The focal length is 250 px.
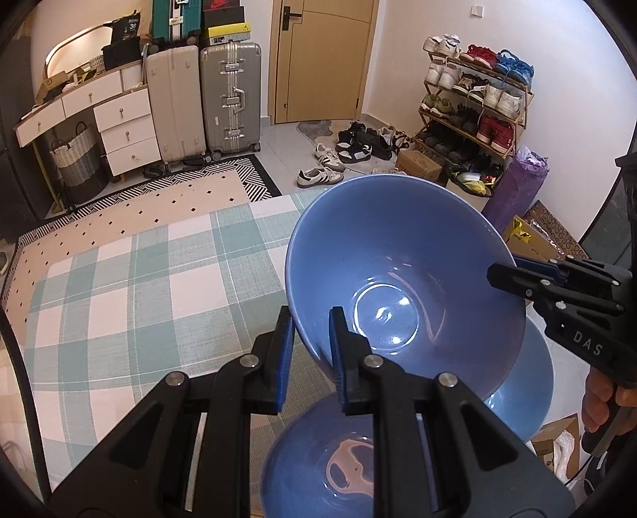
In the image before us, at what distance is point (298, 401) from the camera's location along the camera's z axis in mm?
263

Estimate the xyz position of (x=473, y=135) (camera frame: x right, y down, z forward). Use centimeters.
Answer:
(117.0, -81.9, 132.4)

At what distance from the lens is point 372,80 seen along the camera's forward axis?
7.722ft

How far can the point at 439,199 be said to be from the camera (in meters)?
0.19

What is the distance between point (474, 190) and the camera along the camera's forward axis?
1.11 meters

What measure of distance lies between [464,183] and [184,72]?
1.88 m

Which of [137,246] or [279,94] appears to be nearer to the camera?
[137,246]

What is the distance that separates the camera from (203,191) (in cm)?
141.0

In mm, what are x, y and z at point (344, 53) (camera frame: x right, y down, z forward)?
(360, -2094, 1984)

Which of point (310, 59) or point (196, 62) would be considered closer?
point (196, 62)

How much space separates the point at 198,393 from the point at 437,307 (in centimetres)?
20.0

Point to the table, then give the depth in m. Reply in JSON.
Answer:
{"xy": [119, 279], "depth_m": 0.346}

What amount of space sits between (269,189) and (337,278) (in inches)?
52.62

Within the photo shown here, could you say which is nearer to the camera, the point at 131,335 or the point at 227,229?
the point at 131,335

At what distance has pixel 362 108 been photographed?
264.7 centimetres

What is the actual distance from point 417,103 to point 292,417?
254.4cm

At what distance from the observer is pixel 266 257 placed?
418mm

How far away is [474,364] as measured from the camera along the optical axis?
0.462 ft
